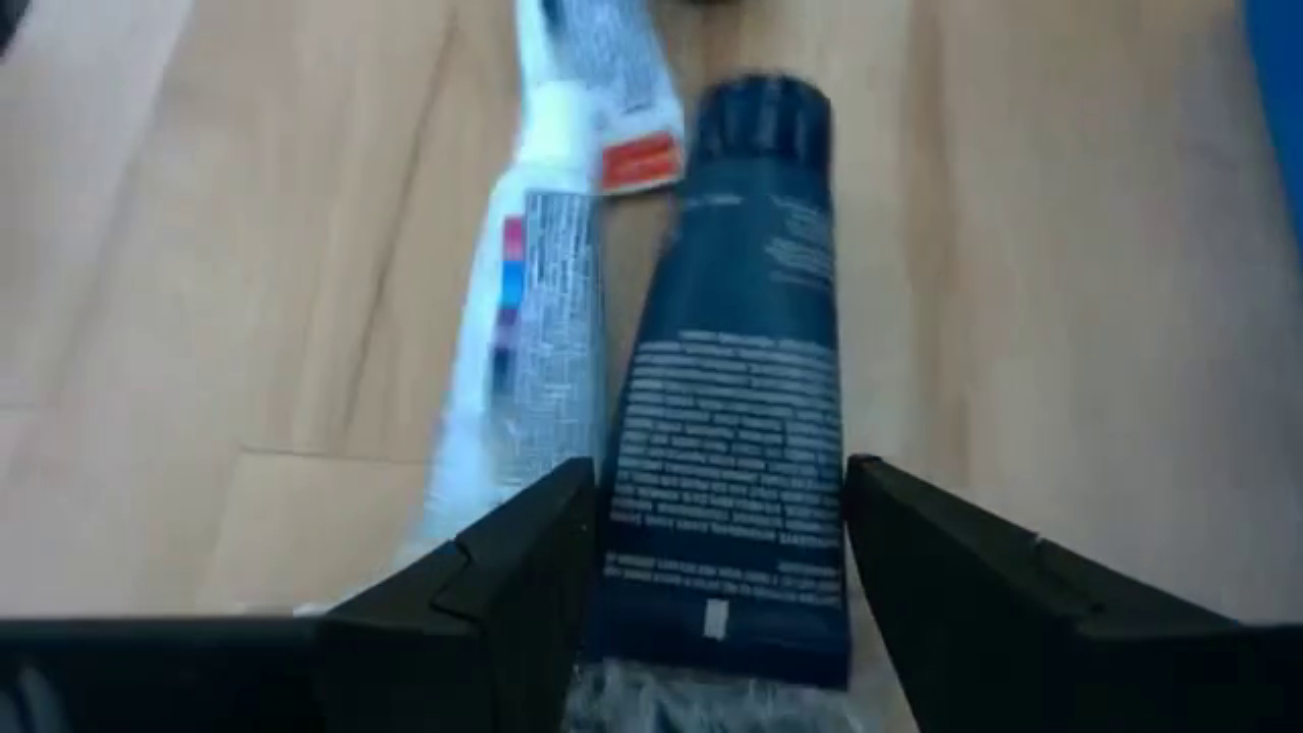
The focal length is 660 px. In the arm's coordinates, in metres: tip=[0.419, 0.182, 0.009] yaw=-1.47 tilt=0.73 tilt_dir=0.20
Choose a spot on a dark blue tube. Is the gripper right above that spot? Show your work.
Dark blue tube: at (735, 408)
Spot straight below the gripper: (718, 484)
Offset right in the picture ~ 0.003 m
Offset up in the picture ~ 0.010 m
Picture right, in the arm's axes = (cos(yaw), sin(yaw)) = (cos(-1.47), sin(-1.47)) = (0.101, -0.995)
Picture up, in the arm's axes = (-sin(yaw), cos(yaw)) = (0.995, 0.101)
Move = offset right * picture right + offset up * picture up = 0.003 * (0.101, -0.995) + 0.010 * (0.995, 0.101) = (0.010, -0.002) m
New position = tip + move = (0.419, 0.182) + (0.010, -0.002) = (0.429, 0.180) m
Length of the move = sqrt(0.010**2 + (-0.002)**2) = 0.010 m
Lined up (within 0.02 m)? 0.010 < 0.02, so yes
